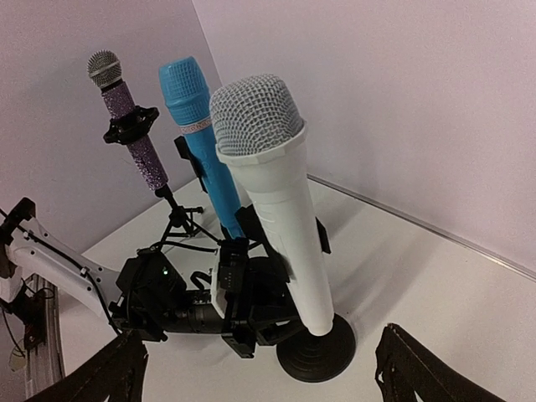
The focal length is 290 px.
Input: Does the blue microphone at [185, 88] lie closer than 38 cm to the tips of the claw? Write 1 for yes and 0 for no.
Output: 1
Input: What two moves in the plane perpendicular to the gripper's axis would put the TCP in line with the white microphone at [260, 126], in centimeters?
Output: right 0.1 cm and up 5.9 cm
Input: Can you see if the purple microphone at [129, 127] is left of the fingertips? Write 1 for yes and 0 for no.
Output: 1
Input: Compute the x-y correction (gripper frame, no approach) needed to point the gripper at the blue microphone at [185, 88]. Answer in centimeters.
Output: left 6.7 cm and up 7.3 cm
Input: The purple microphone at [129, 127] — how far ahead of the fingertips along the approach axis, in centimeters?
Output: approx. 33.4 cm
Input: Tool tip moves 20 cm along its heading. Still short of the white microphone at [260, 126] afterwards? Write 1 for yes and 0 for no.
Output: 0
